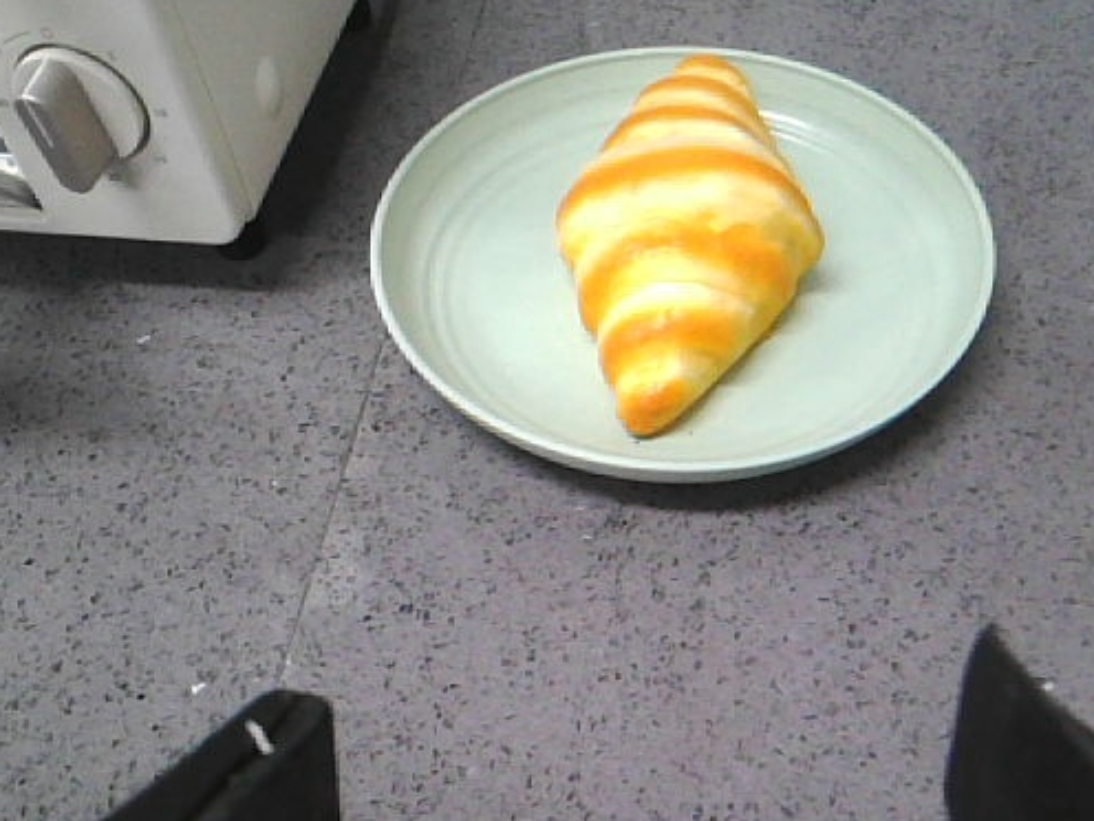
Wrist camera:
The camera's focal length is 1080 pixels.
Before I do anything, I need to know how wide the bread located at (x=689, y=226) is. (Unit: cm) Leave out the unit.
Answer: 8.6
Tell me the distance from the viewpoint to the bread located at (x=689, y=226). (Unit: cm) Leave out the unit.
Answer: 32.2
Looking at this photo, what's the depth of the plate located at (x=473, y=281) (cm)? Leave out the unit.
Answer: 36.6
